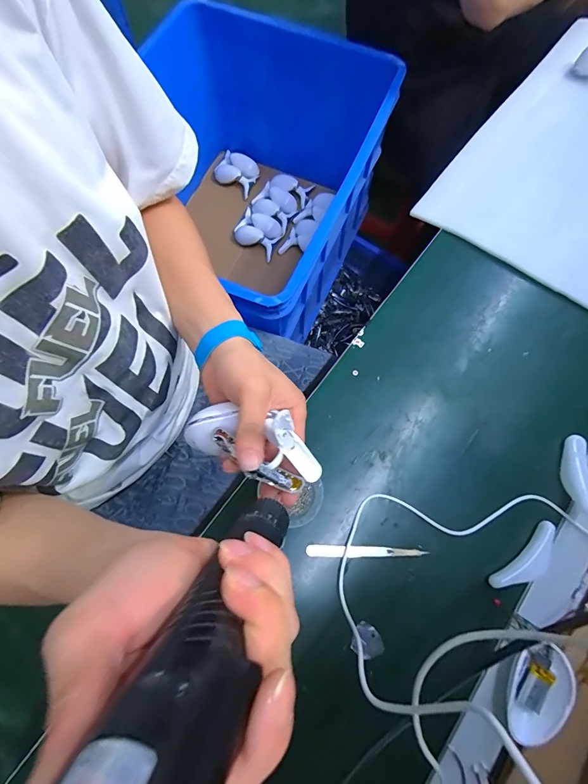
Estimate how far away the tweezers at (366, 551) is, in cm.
38.5
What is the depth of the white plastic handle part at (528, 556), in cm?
37.1
